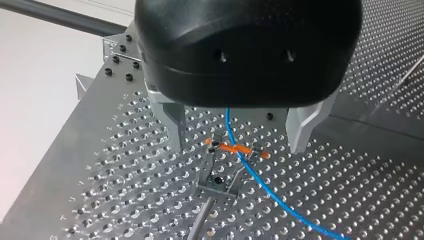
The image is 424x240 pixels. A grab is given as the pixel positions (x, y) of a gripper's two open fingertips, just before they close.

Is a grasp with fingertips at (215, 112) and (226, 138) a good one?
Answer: No

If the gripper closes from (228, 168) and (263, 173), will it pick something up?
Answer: No

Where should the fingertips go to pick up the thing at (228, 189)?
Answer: [[190, 171], [263, 160]]

